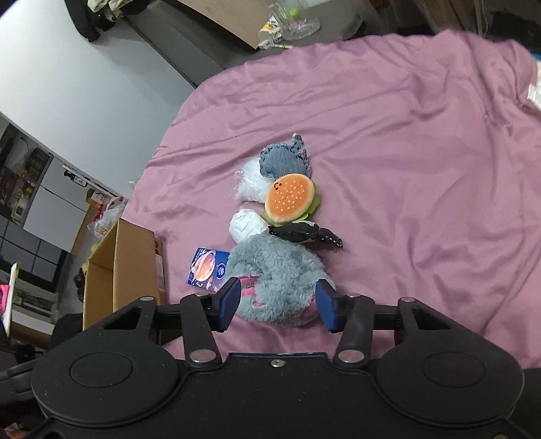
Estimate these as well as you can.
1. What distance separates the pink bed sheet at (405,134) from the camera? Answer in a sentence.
Its depth is about 253 mm.
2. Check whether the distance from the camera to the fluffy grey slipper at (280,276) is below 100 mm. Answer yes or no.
No.
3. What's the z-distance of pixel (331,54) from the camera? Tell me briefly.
Close to 370 mm.
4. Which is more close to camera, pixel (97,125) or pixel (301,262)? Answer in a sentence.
Pixel (301,262) is in front.
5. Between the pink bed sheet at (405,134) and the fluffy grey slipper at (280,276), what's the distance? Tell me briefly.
Looks like 214 mm.
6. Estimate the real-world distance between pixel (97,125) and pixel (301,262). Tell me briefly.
About 1535 mm apart.
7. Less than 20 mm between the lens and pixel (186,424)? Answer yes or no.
No.
